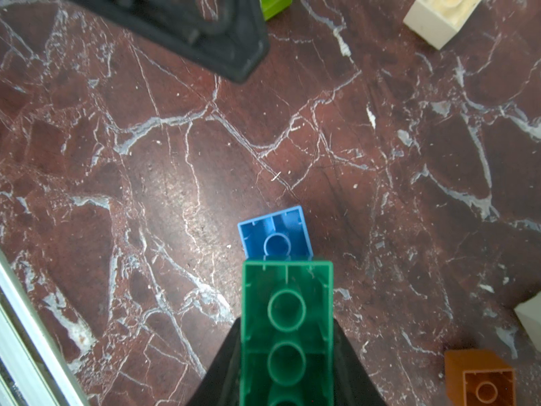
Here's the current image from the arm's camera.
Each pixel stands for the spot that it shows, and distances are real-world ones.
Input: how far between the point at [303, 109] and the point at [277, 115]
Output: ~0.8 in
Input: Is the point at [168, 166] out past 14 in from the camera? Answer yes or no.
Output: No
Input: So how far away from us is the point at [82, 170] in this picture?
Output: ~7.3 in
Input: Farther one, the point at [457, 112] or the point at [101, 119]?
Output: The point at [101, 119]
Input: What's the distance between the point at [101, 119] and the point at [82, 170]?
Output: ~1.6 in
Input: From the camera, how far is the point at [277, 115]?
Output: ~6.6 in
